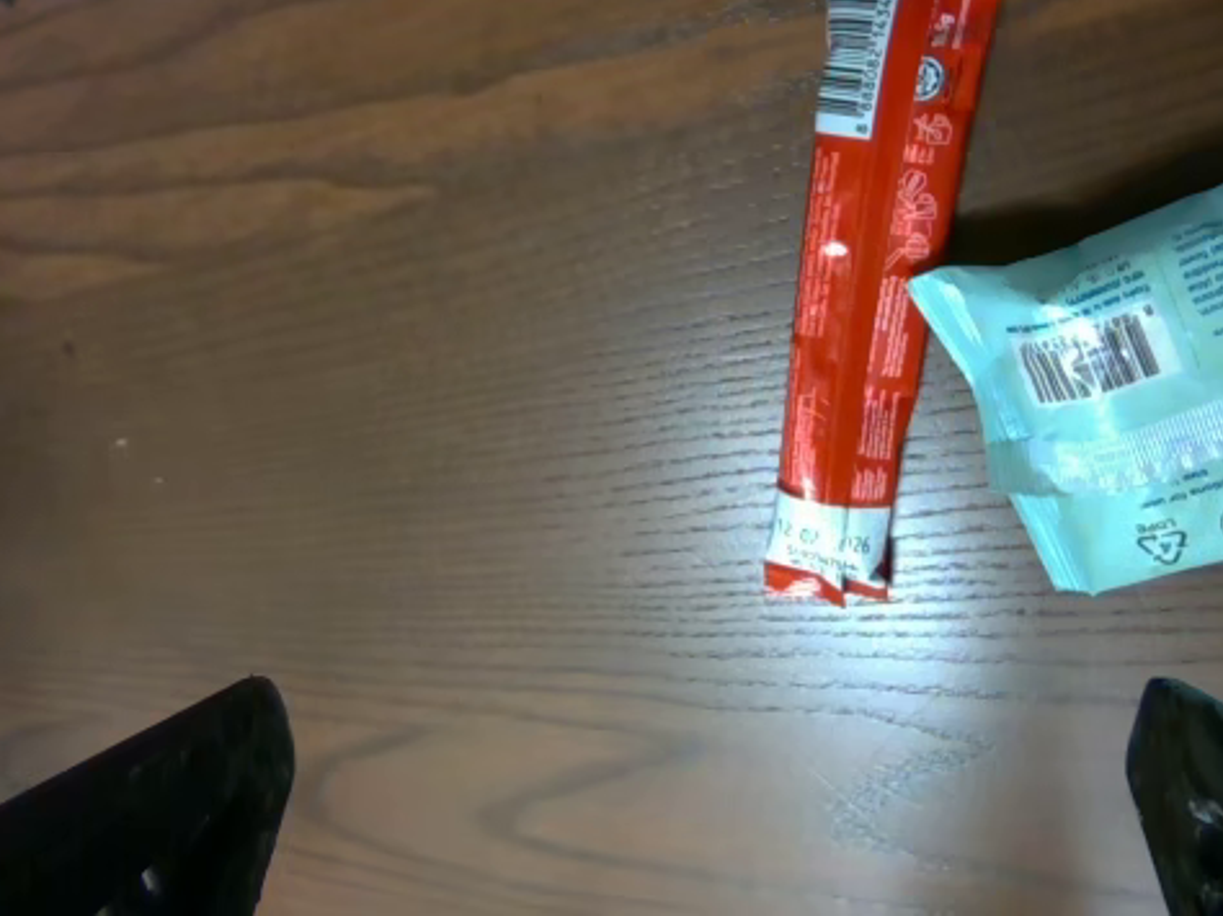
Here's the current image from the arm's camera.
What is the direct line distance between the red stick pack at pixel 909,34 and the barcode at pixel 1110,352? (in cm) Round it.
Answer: 7 cm
